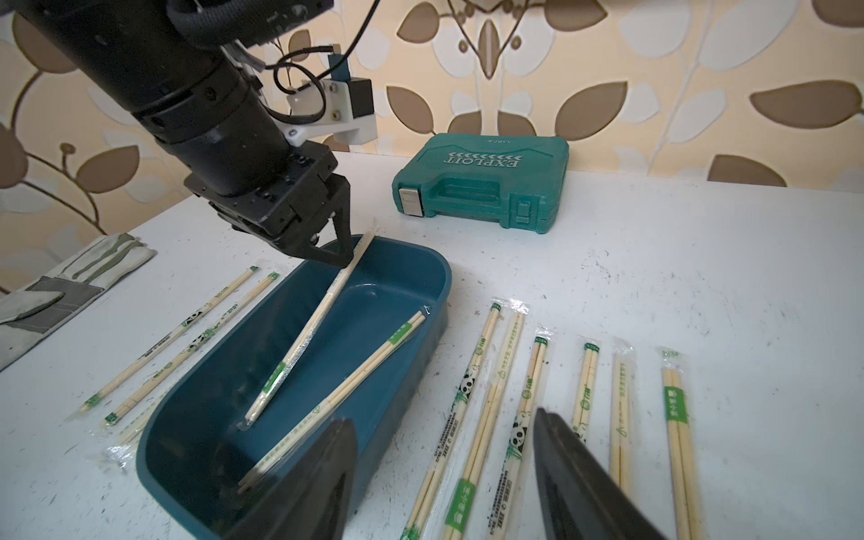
how far to strafe and how far to raise or lower to aim at the smooth plastic tray at 196,454
Answer: left: 0.199m / down: 0.151m
How far is the green tool case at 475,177 in front of your fingers, counting only the direction they point?
Answer: 0.383m
If the end effector travels 0.2m straight along where it's pointed, does it stop short of the smooth plastic tray at 196,454? Write 1 for yes and 0 for no.
Answer: 0
From the jaws, how far left or right is the green tool case?
Answer: right: 0.050m
